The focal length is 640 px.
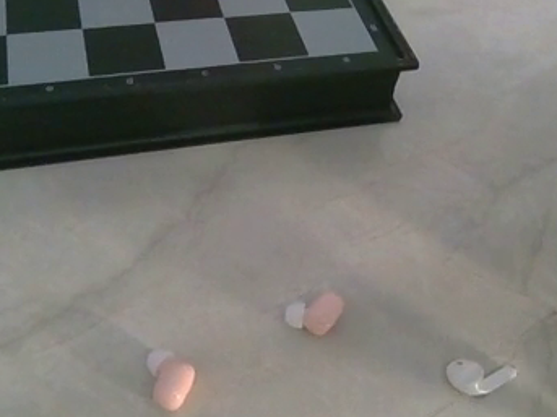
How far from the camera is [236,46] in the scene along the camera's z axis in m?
0.358

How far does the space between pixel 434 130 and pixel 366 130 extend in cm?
4.3

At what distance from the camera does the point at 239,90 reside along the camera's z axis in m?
0.344

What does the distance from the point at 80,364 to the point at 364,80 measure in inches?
8.38

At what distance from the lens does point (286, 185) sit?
0.352m

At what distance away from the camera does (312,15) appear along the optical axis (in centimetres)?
38.2

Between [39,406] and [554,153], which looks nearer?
[39,406]

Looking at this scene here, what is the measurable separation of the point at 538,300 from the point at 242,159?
0.173 m

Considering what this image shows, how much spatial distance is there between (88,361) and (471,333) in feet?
0.588

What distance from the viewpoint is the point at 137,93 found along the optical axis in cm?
32.9

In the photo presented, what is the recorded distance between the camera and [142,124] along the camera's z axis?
346mm

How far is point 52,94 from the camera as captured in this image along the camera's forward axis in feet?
1.054

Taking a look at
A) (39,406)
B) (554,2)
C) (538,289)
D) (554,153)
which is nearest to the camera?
(39,406)

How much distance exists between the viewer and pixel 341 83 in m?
0.360

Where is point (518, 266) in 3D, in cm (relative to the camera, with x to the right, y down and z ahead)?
(12.6, 3.1, 33.2)

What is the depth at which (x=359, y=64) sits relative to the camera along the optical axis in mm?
359

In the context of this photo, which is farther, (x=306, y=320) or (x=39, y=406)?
(x=306, y=320)

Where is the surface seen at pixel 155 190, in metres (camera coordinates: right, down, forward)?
(-0.066, -0.009, 0.341)

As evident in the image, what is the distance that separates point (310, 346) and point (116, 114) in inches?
6.17

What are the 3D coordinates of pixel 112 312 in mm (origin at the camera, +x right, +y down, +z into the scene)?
(-77, 48, 293)

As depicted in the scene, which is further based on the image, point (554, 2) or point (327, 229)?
point (554, 2)

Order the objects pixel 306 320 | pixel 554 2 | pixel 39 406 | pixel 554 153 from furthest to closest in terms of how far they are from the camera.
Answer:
pixel 554 2 → pixel 554 153 → pixel 306 320 → pixel 39 406

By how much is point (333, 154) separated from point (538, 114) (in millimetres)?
142
